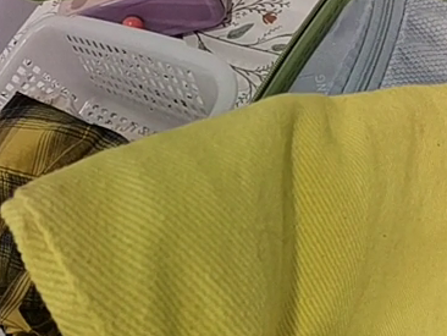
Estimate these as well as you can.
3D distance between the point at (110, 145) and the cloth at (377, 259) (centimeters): 20.1
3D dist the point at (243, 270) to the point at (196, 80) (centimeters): 24.1
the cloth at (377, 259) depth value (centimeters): 15.0
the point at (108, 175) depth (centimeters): 7.6
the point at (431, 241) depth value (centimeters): 16.2
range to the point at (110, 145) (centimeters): 28.7
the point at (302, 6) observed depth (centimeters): 41.1
